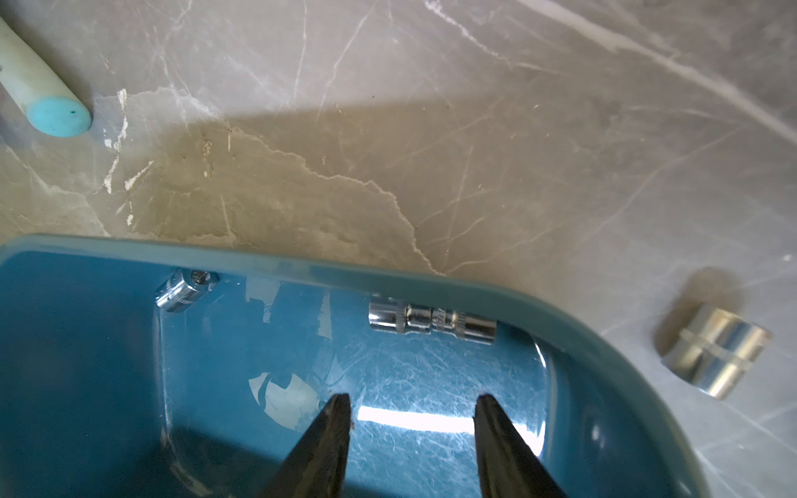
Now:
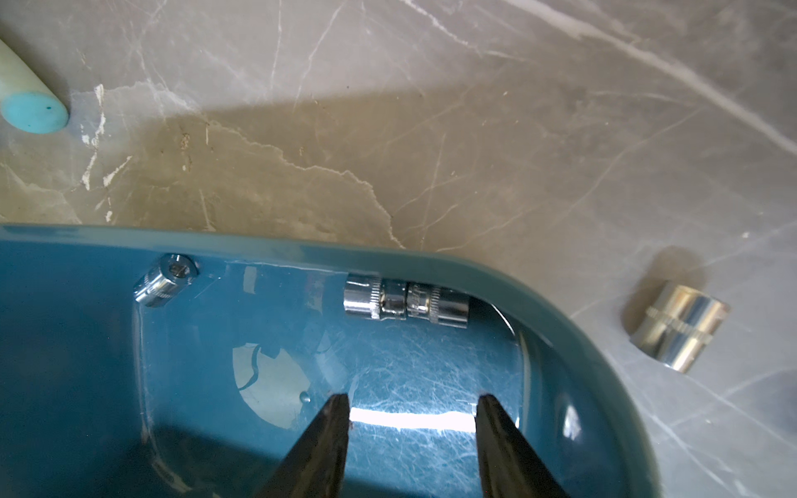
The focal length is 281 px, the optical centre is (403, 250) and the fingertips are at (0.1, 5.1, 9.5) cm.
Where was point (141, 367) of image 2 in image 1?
[161, 370]
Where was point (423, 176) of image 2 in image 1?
[448, 188]
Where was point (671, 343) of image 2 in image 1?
[707, 368]
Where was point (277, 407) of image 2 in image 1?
[296, 414]
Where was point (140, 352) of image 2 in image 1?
[160, 355]
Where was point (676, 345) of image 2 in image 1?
[714, 371]
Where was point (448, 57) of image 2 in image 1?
[478, 68]
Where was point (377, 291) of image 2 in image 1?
[404, 306]
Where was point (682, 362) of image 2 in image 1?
[719, 388]
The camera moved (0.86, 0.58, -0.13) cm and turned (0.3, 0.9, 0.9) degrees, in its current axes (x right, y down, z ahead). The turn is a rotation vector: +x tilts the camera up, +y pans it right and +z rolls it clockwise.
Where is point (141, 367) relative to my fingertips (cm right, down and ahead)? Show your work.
In image 1: (161, 370)
Lens distortion: small, but non-square pixels can throw off triangulation
Depth ≈ 16.7 cm
Right of the camera ≈ -15.7 cm
Down from the camera ≈ 6.5 cm
Offset = (right, down, depth) - fingertips = (-15.7, 6.5, 16.7) - (0.1, 5.1, 9.5) = (-15.8, 1.4, 7.2) cm
Is that point where the fingertips would close? no
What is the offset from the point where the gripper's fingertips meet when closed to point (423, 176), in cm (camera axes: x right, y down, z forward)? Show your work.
In image 1: (448, 188)
Lens distortion: small
With the camera's turn undone = (448, 188) rotated by (-0.3, -0.9, -0.9) degrees = (442, 189)
Parallax in x = 442 - 423 = 19 px
Pixels from centre = 442 - 403 = 39 px
Depth = (focal length * move right - pixels from centre * move ahead) / parallax = (281 * 0.86 - 39 * (-0.13)) / 19 = (241.66 - (-5.07)) / 19 = 246.73 / 19 = 13.0 cm
Right of the camera ≈ 0.9 cm
Down from the camera ≈ -3.2 cm
Offset = (right, down, depth) - fingertips = (0.9, -3.2, 13.0) - (0.1, 5.1, 9.5) = (0.8, -8.3, 3.5) cm
Is that point where the fingertips would close? no
